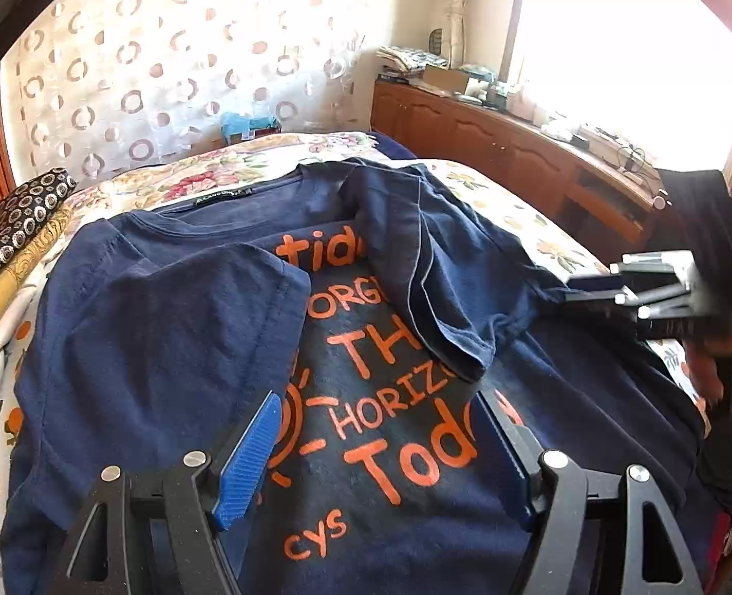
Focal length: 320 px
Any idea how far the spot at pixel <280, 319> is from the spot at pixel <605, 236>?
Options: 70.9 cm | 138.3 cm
138.3 cm
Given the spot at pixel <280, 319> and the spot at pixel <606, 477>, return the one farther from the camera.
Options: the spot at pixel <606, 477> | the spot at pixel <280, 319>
the spot at pixel <280, 319>
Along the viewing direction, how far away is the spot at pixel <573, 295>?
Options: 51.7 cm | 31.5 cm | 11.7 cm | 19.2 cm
19.2 cm
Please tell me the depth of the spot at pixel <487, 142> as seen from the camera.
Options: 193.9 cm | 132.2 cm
132.2 cm
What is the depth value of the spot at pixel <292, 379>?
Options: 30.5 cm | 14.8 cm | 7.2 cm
14.8 cm
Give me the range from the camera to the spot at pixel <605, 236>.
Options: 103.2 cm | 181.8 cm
103.2 cm
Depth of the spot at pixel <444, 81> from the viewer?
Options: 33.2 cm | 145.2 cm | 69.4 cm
145.2 cm
